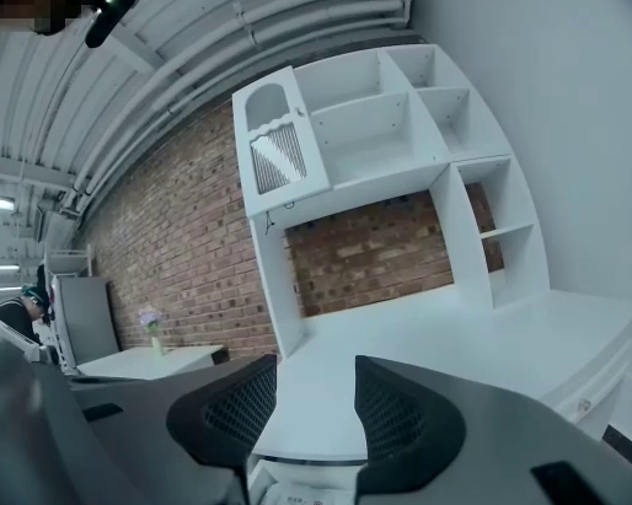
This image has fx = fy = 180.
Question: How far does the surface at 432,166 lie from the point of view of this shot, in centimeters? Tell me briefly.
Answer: Looks like 51 centimetres.

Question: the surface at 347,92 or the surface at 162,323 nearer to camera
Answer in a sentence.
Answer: That would be the surface at 347,92.

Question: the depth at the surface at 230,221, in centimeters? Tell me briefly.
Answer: About 98 centimetres from the camera.

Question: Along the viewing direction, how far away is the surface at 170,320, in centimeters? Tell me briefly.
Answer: Approximately 106 centimetres.

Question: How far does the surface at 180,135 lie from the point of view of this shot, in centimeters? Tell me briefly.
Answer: Depth: 114 centimetres.

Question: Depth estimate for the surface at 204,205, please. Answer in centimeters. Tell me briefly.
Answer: 102 centimetres from the camera.

